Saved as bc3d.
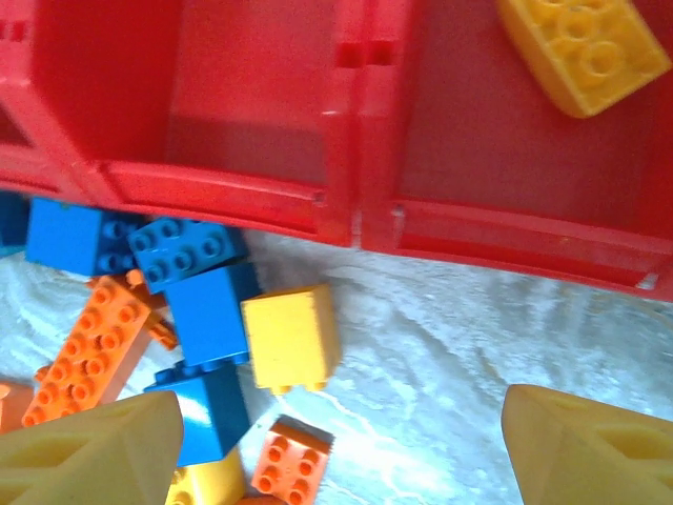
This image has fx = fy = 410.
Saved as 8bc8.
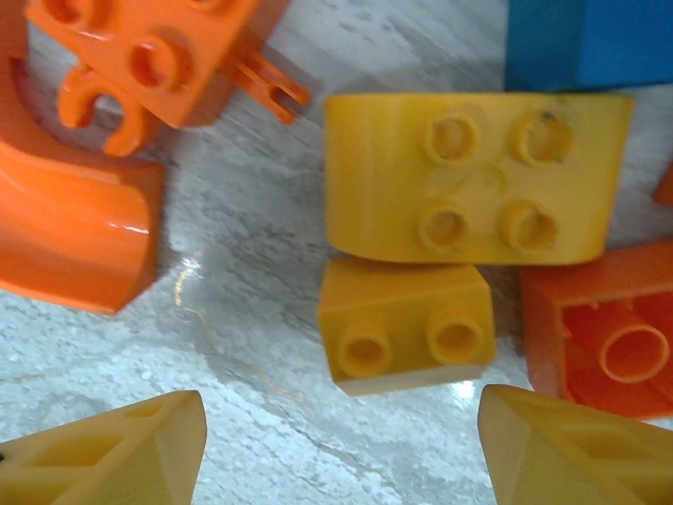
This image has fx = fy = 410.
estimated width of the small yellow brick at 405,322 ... 3.1 cm
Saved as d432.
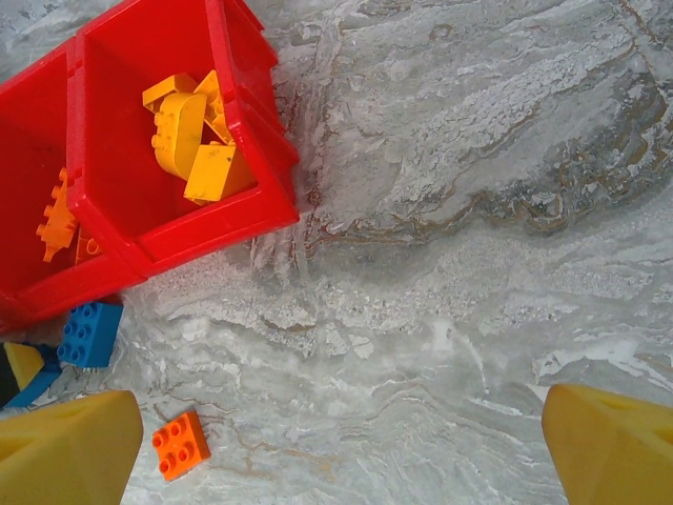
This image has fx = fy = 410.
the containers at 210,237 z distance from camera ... 25.6 cm
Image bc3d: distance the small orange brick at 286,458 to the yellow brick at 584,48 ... 21.7 cm
